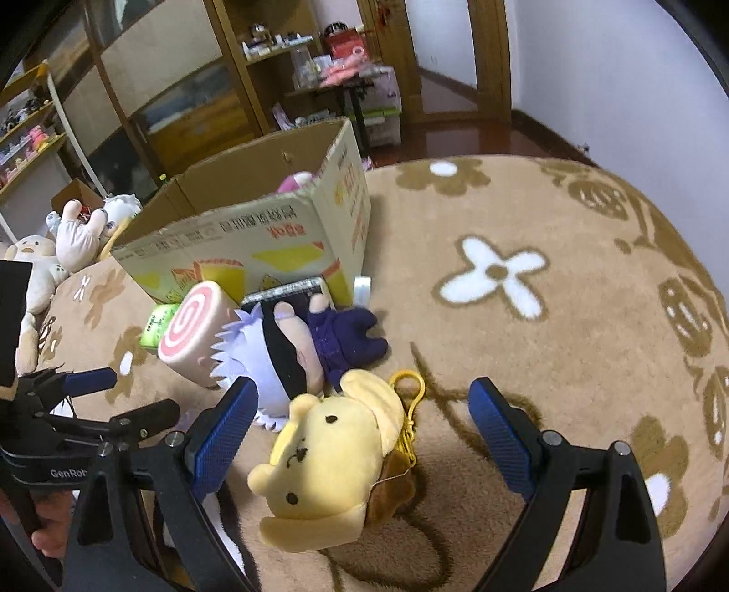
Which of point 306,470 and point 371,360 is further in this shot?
point 371,360

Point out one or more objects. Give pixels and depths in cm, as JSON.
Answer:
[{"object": "white-haired doll", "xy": [292, 351], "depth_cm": 16.3}, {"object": "yellow dog plush", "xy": [333, 460], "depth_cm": 11.7}, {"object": "cardboard box", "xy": [255, 246], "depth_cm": 18.0}, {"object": "pink plush", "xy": [296, 181], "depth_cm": 25.5}, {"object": "roll cushion", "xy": [196, 337], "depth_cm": 17.6}]

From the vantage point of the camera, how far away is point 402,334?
20.1 centimetres

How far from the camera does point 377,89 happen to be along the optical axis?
1080 millimetres

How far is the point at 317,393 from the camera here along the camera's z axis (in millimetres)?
175

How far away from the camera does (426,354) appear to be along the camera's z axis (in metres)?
0.187

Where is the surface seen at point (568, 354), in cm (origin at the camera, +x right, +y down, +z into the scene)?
(14.1, 3.6, 15.4)

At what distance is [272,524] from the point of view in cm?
9.8

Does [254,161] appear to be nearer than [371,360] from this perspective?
No

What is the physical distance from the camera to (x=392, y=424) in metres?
0.141

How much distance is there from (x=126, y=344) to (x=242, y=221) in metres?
0.279

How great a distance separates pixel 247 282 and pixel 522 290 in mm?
217

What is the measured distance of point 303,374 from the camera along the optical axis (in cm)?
16.3

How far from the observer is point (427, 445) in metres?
0.149

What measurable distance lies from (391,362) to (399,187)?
0.217 meters

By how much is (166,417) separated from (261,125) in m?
1.291

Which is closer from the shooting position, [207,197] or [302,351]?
[302,351]

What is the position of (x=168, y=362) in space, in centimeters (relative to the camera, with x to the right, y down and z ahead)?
(-14.7, 4.5, 17.2)
